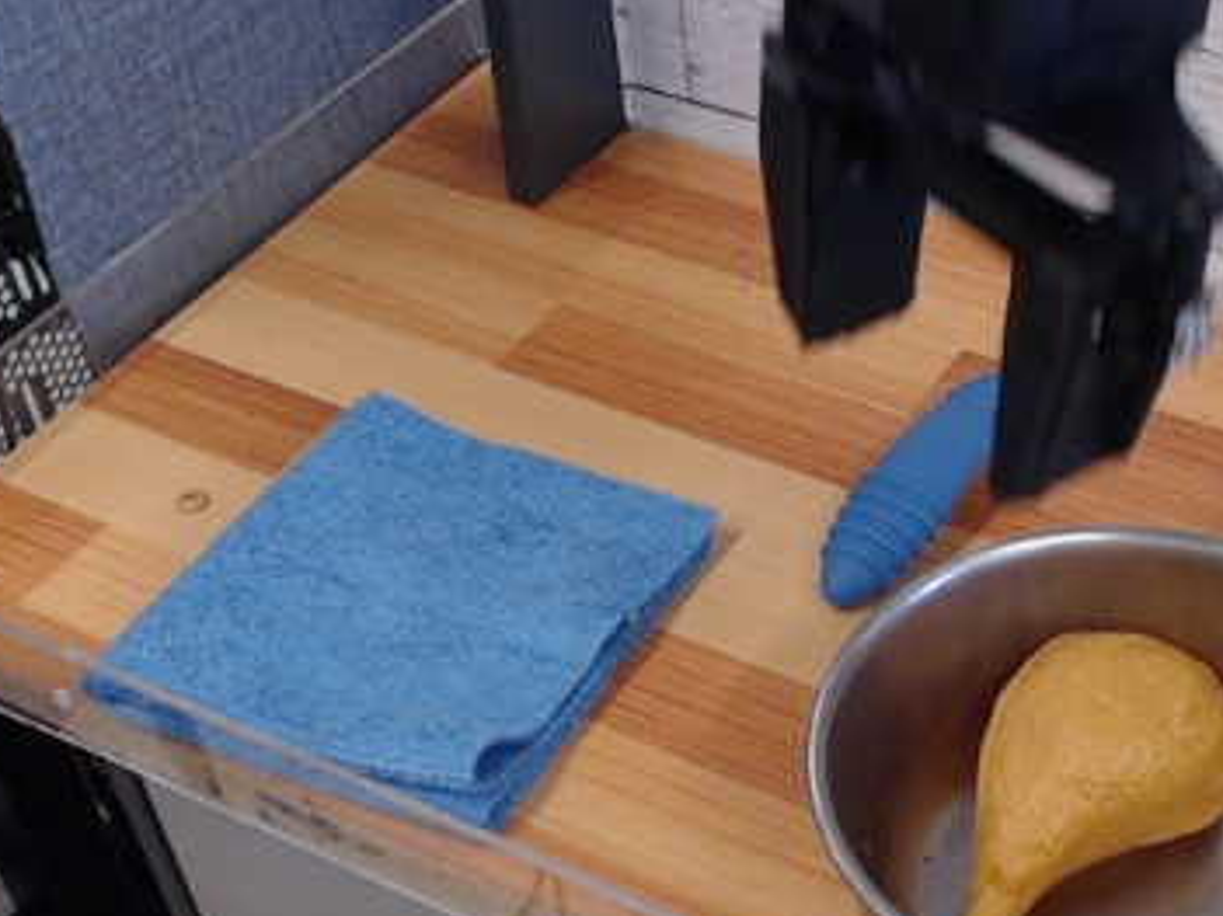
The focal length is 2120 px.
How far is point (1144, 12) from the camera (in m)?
0.32
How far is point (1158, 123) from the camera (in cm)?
31.5
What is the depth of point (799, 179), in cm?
35.7
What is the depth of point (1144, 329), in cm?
31.6
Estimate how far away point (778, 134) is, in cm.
35.7
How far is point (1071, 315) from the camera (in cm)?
31.4
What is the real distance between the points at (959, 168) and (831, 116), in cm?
2.8
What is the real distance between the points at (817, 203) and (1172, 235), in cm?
7.8
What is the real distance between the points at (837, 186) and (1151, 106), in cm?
6.5
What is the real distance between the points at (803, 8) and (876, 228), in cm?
4.0
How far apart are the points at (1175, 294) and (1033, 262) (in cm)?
2.2
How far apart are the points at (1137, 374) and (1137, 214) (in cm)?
3.5
